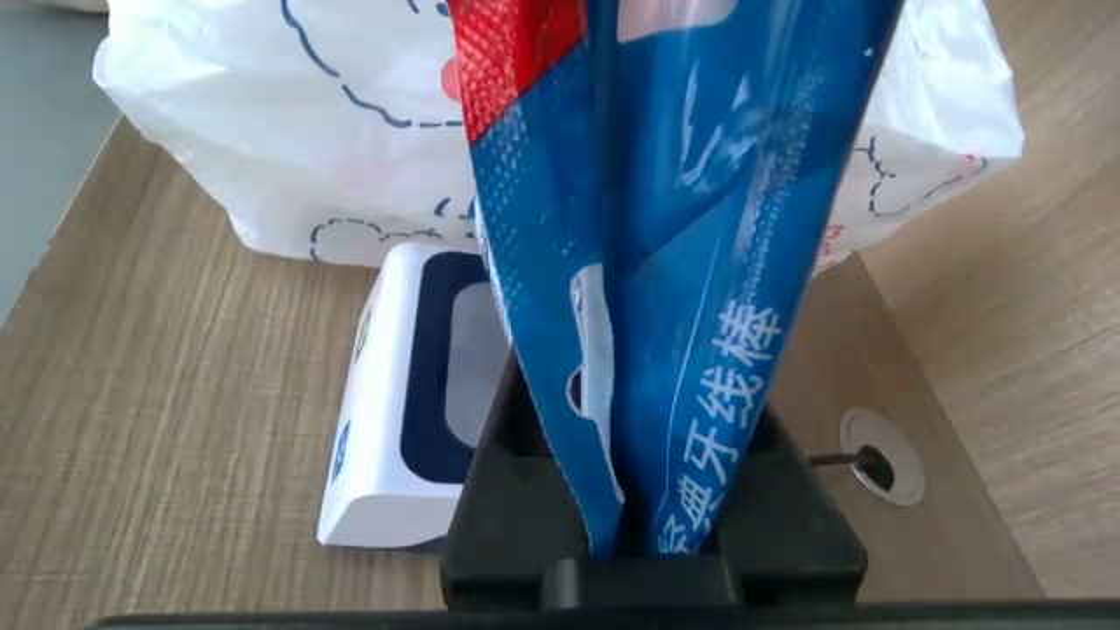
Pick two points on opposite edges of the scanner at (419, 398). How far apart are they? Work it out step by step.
True size ≈ 9.5 cm
Opposite edges: (387, 546), (452, 250)
Apparent size = √((452 − 387)² + (546 − 250)²) = 303 px
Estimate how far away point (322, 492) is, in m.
0.183
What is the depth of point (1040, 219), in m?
0.329
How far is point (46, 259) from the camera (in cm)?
18.7
